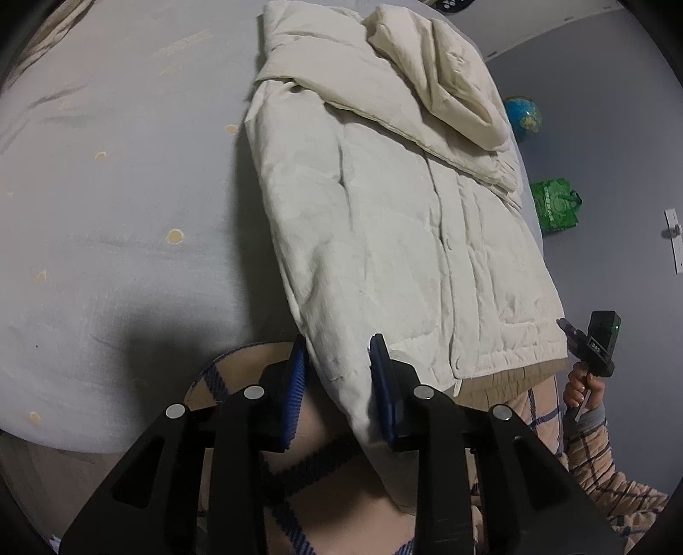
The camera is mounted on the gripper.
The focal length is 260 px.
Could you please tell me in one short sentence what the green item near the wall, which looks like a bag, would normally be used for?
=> A bag like that is normally used for carrying things.
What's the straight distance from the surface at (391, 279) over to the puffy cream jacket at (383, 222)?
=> 5.0 centimeters
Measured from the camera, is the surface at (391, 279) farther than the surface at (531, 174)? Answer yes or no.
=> No
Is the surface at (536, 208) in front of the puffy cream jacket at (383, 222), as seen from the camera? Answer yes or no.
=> No
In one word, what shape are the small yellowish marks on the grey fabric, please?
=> Round
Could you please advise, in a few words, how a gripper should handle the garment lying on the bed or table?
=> Pinch the fabric gently and lift slowly.
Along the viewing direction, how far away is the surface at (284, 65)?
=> 18.8 centimeters
